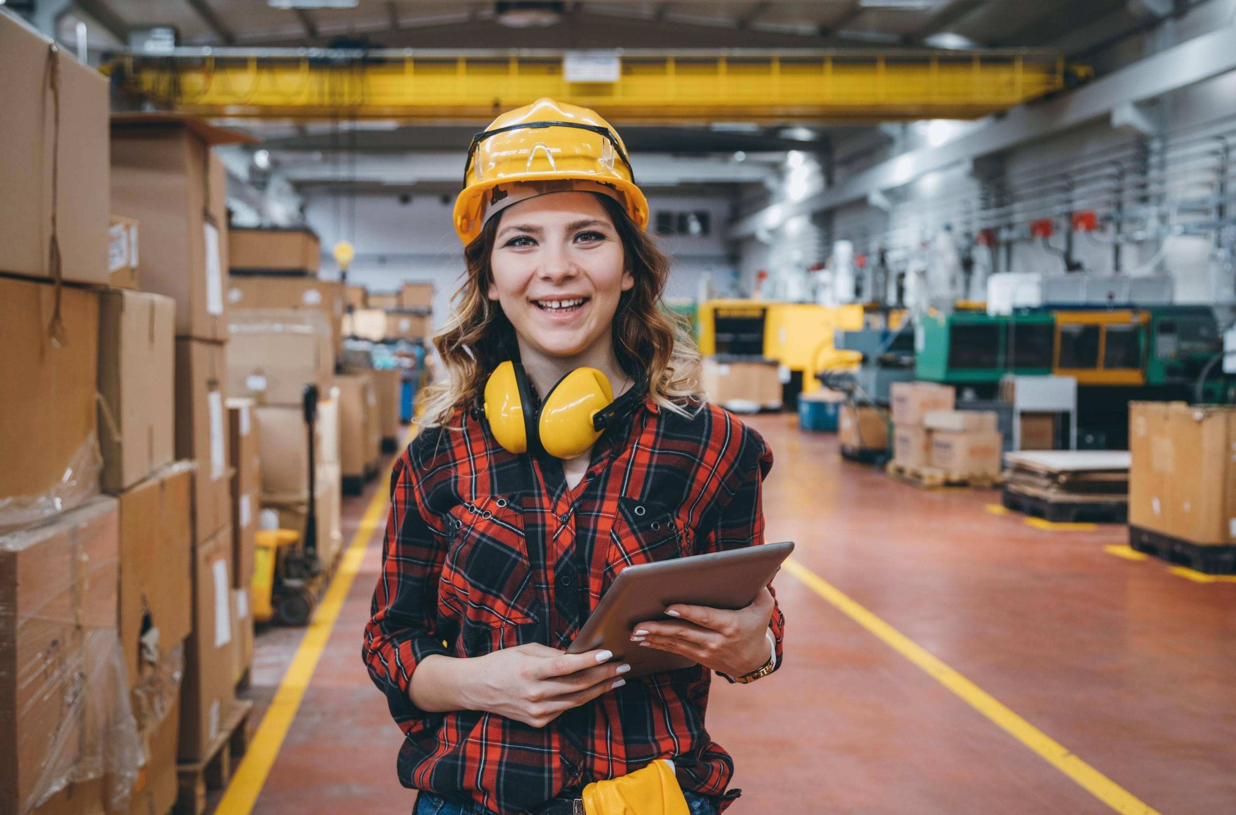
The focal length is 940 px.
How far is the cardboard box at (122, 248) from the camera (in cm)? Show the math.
Edges: (124, 217), (123, 287)
True size ≈ 18.7 cm
Apparent size = sqrt((124 - 123)^2 + (287 - 217)^2) = 70 px
Depth = focal length * true size / apparent size = 940 * 18.7 / 70 = 251.1 cm
